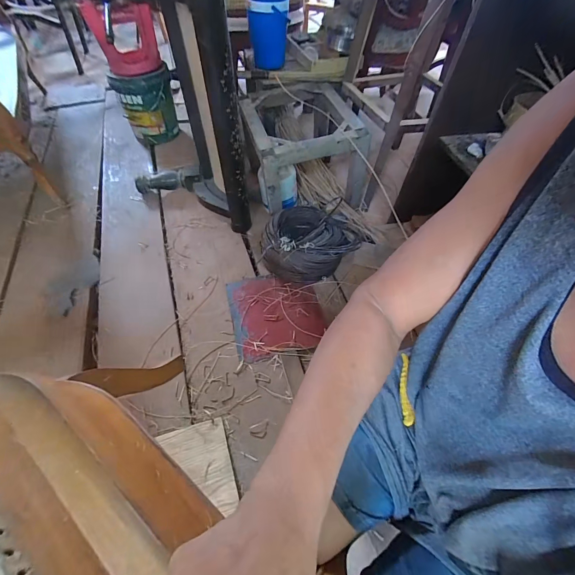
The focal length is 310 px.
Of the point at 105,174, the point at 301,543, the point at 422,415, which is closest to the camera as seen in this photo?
the point at 301,543

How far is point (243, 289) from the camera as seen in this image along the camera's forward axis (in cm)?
112.3

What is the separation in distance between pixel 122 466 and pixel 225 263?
3.069ft

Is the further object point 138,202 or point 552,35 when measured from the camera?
point 138,202

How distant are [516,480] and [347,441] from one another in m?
0.144

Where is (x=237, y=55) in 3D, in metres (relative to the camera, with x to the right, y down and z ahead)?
(-0.280, -1.286, 1.720)

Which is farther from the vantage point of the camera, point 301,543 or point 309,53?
point 309,53

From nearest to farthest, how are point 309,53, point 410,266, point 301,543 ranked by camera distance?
point 301,543, point 410,266, point 309,53

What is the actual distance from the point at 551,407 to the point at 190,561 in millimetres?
251

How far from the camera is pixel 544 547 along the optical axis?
26.6 centimetres

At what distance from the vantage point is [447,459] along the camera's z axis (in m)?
0.341

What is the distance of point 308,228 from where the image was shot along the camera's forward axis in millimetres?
1170

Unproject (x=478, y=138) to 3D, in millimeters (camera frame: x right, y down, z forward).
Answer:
(604, -473, 985)

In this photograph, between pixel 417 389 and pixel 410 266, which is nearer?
pixel 410 266

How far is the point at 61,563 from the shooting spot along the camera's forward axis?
7.72 inches

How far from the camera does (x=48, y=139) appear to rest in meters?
1.702

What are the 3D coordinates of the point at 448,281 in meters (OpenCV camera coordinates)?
(0.142, -0.006, 0.275)

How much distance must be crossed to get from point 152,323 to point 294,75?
116.5 cm

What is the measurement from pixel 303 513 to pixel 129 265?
3.776 feet

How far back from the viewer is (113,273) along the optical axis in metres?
1.131

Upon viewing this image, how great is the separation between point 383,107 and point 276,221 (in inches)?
57.28

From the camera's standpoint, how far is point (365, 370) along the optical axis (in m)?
0.303

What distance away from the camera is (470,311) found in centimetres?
26.1
